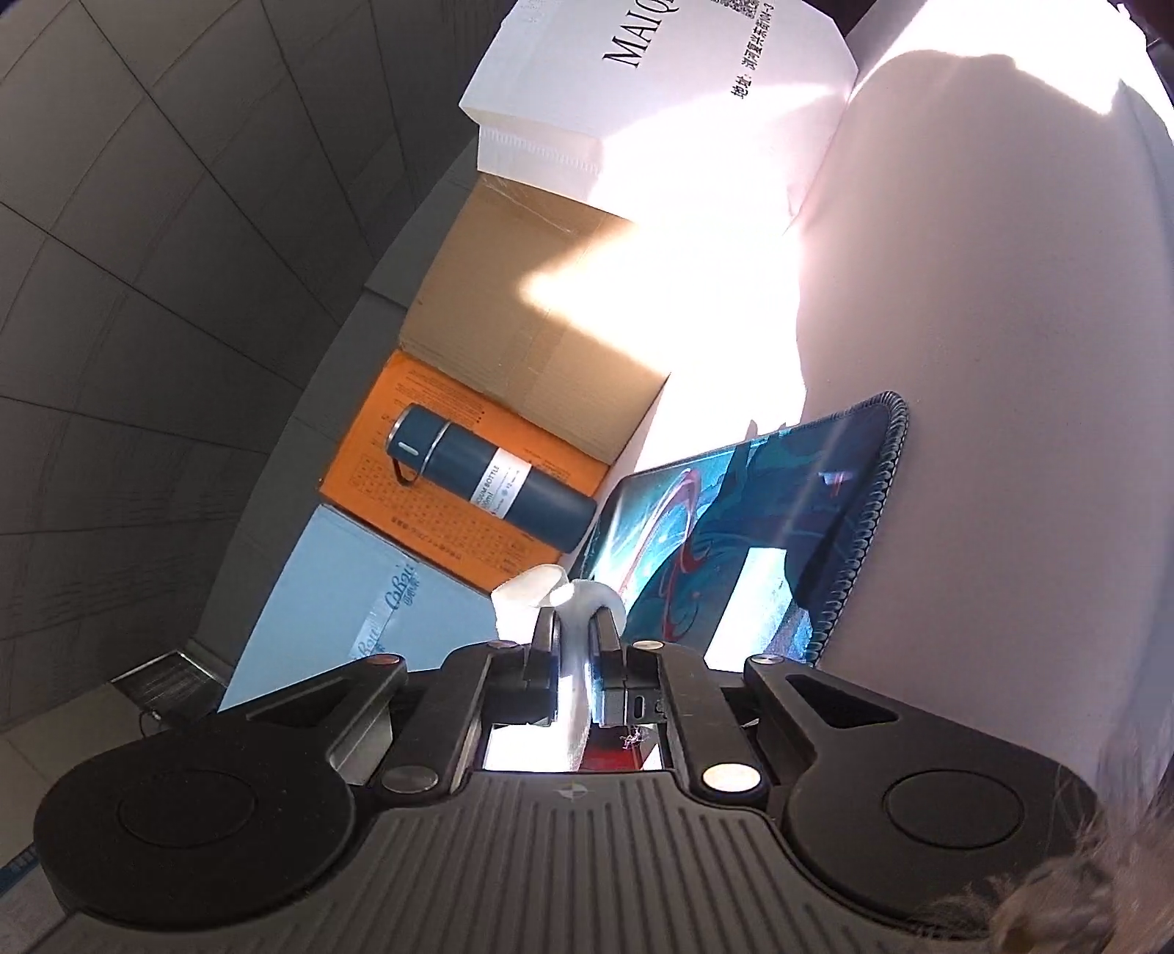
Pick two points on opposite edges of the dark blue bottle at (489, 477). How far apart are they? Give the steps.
Physical size ≈ 6.2 cm
Edges: (476, 504), (504, 450)
Size in the image = √((504 − 476)² + (504 − 450)²) = 61 px
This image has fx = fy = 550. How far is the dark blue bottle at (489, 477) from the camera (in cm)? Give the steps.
Distance from the camera = focal length × physical size / size in the image = 550 × 6.2 / 61 = 55.9 cm
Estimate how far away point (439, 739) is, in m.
0.07
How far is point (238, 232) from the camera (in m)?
2.19
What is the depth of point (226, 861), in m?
0.04
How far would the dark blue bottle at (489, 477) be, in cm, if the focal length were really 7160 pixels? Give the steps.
Distance from the camera = focal length × physical size / size in the image = 7160 × 6.2 / 61 = 727.7 cm
